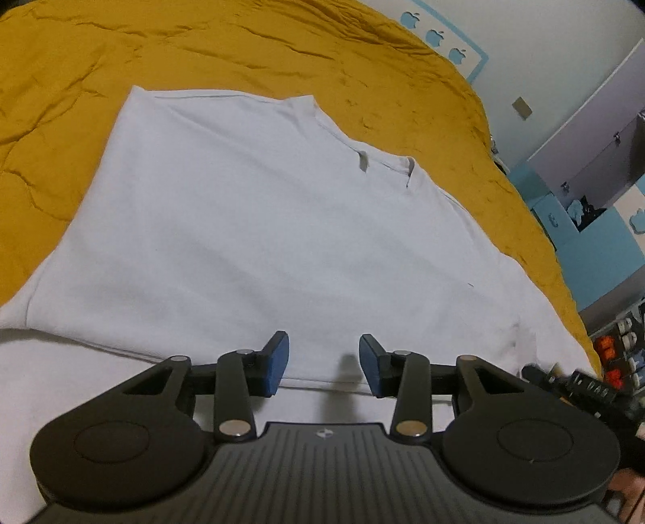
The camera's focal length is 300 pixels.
Depth reading at the surface at (457, 115)?
Close to 118.9 cm.
Judging by depth only, is the surface at (446, 111) nearer to the viewer than the surface at (192, 32)? Answer yes or no.
no
The surface at (522, 190) — depth?
Roughly 188.9 cm.
